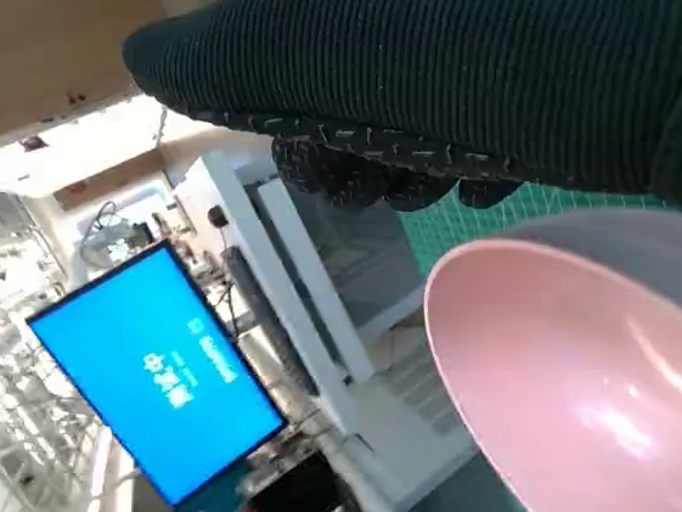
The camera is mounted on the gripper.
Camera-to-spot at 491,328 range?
Close to 14.4 cm.
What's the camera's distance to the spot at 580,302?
Approximately 13.4 cm.
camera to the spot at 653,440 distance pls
Around 14.0 cm.
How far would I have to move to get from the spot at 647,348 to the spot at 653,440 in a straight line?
Around 2.9 cm, point to point.
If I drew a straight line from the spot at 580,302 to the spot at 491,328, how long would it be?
2.6 cm or so.
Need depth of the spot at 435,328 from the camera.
14.8 cm or so.
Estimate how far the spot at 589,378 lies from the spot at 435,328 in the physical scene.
Somewhere around 4.9 cm.
